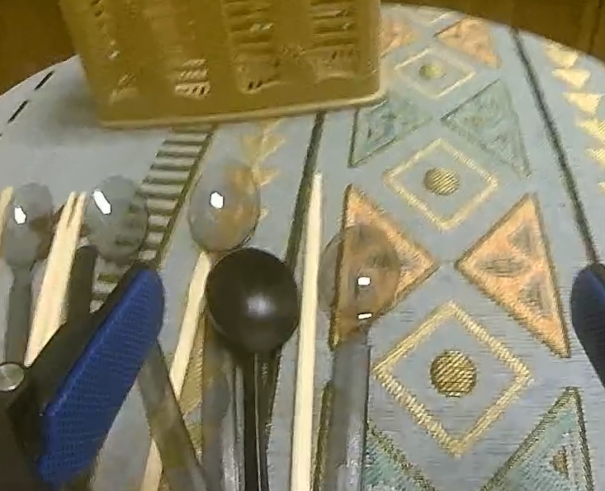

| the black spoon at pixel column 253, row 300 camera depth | 18.5 cm. |
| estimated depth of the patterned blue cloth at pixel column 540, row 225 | 21.3 cm. |
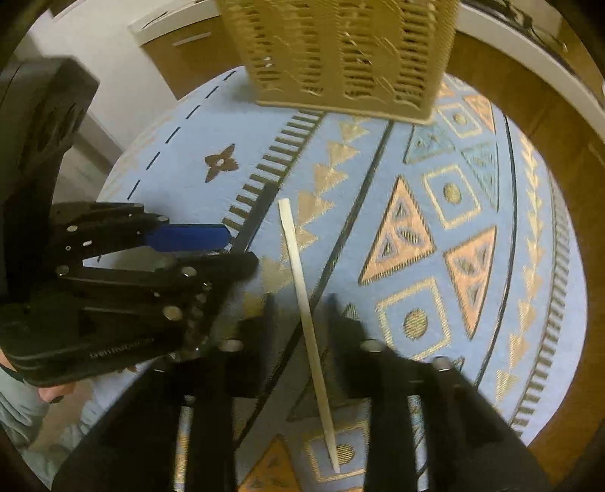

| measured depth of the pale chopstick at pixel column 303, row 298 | 14.4 cm. |
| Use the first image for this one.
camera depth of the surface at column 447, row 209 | 22.7 cm. |
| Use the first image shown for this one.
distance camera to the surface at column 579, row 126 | 25.1 cm. |
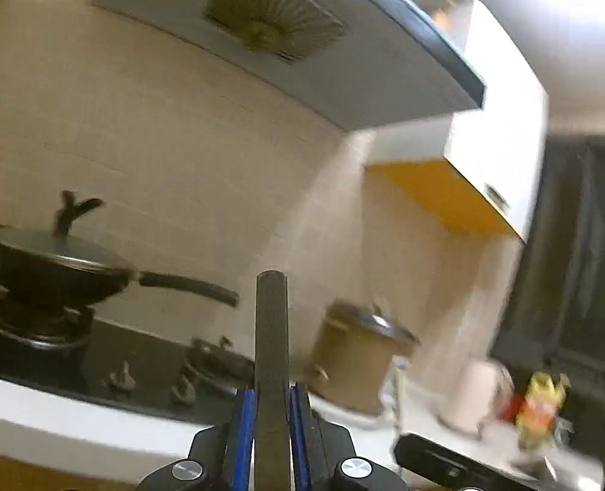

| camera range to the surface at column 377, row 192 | 126.5 cm. |
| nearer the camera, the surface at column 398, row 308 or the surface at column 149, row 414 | The surface at column 149, row 414. |
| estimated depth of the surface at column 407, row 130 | 110.1 cm. |
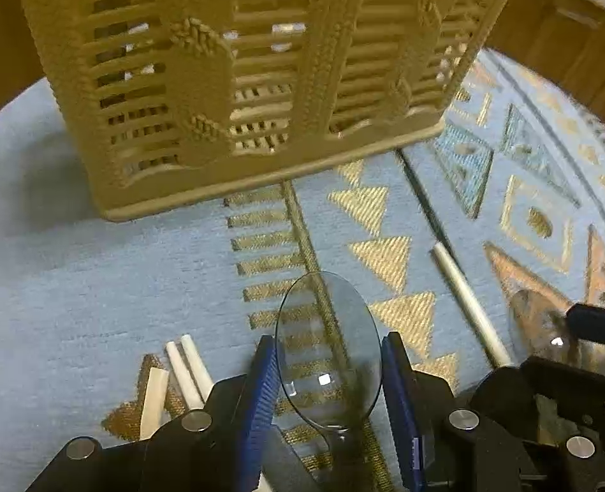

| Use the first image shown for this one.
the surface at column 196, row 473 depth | 16.2 cm. |
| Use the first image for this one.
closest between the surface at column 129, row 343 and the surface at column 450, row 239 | The surface at column 129, row 343. |
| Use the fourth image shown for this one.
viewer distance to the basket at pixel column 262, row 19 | 10.1 cm. |
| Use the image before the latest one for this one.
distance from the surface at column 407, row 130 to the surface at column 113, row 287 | 93.3 cm. |
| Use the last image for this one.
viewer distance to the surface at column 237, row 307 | 14.0 cm. |
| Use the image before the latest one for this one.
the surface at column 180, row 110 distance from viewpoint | 90.7 cm. |
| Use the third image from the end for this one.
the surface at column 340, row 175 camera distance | 16.8 cm. |
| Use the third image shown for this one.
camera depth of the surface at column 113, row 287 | 56.4 cm. |
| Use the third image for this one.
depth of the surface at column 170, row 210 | 91.9 cm. |
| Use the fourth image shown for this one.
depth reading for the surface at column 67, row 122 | 10.7 cm. |
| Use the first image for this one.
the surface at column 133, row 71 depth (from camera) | 26.8 cm. |
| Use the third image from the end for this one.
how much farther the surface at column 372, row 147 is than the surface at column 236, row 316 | 2.5 cm. |
